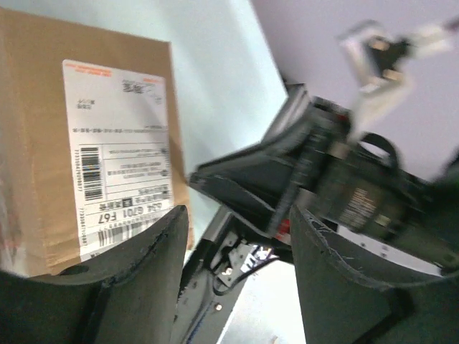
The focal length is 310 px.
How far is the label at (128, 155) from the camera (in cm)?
22.7
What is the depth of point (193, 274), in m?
0.416
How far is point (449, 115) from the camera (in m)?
0.542
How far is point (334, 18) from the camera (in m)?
0.510
